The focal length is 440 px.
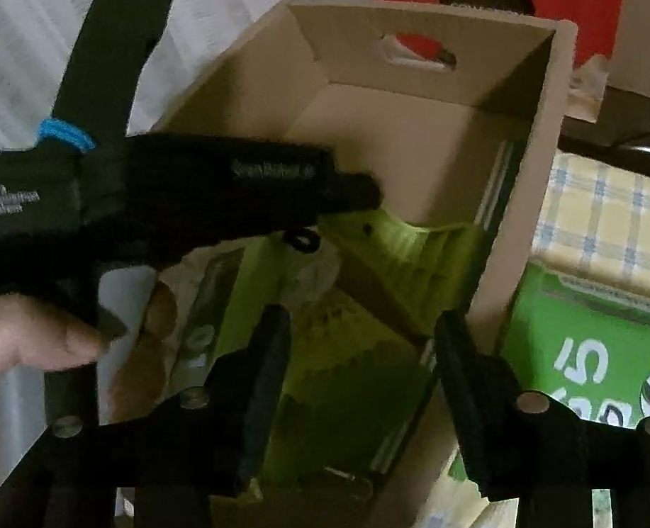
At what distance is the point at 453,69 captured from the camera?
287 mm

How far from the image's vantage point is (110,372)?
0.397ft

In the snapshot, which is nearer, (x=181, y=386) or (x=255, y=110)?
(x=181, y=386)

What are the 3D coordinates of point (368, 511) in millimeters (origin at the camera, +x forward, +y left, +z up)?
(199, -19, -129)

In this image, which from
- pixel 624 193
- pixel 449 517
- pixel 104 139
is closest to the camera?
pixel 104 139

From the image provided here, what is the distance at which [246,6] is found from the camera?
0.975 ft

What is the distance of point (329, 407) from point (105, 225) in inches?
6.22

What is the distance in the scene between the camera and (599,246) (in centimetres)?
23.4

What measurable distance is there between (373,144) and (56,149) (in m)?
0.256

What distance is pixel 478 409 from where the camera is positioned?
81mm

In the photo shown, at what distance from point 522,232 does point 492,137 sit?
16.1cm

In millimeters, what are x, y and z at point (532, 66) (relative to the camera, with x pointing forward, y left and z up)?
(242, -136, 127)

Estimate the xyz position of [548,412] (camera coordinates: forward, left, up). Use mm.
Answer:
(73, -42, -30)

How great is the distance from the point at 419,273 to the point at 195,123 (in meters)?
0.177

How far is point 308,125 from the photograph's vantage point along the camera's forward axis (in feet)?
1.140

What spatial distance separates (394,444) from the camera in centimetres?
20.8

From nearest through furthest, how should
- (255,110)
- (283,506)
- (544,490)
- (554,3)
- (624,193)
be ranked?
(544,490)
(283,506)
(624,193)
(255,110)
(554,3)

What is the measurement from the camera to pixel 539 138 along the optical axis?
17.2 centimetres

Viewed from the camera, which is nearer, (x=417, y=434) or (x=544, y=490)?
(x=544, y=490)

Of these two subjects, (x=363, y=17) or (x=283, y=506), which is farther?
(x=363, y=17)

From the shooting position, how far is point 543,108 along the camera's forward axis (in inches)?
7.04

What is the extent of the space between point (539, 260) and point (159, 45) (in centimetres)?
33.0

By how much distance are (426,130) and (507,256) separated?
186 mm
